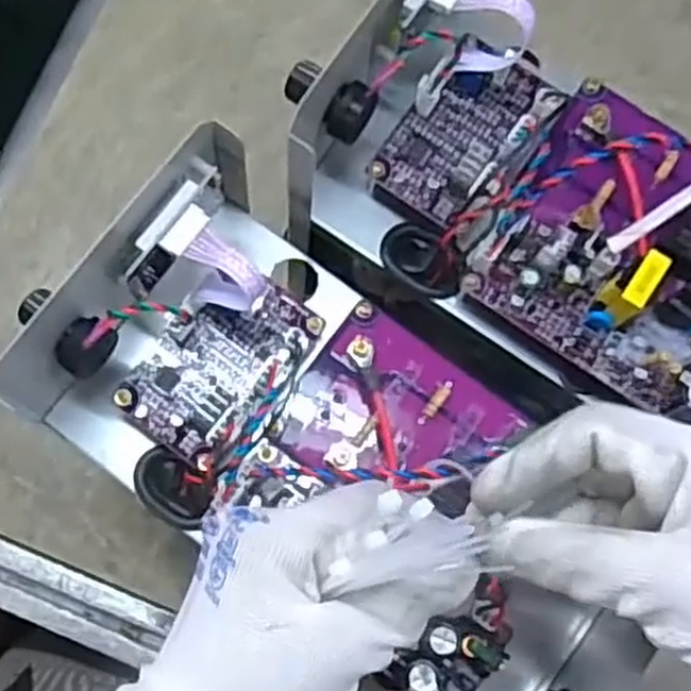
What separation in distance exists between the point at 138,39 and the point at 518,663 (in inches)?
19.87

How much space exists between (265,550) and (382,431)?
140mm

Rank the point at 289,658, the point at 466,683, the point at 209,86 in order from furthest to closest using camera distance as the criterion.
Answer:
the point at 209,86, the point at 466,683, the point at 289,658

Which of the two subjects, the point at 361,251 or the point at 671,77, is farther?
the point at 671,77

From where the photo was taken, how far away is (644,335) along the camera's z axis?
0.407 m

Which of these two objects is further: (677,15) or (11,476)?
(677,15)

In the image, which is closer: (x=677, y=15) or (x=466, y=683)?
(x=466, y=683)

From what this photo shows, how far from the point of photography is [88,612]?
1.715 ft

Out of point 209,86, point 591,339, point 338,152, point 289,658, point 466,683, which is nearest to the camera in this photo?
point 289,658

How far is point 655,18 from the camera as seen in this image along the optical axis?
0.655 metres

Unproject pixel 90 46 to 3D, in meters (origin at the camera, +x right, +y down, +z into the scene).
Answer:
(-0.190, -0.218, 0.626)

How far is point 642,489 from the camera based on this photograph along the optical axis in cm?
27.1

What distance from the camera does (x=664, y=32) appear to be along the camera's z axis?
2.141ft

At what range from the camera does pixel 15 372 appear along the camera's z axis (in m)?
0.343

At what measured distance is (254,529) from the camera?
26.2 centimetres

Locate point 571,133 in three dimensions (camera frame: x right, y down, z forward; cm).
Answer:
(11.5, -10.7, 45.2)

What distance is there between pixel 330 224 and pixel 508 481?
0.669 ft

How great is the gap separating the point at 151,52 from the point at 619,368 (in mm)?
418

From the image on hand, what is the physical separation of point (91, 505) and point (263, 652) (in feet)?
1.007

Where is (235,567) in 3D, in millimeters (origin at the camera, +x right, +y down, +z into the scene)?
(-36, 72, 259)

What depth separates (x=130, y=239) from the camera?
360mm

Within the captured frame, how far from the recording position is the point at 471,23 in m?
0.451
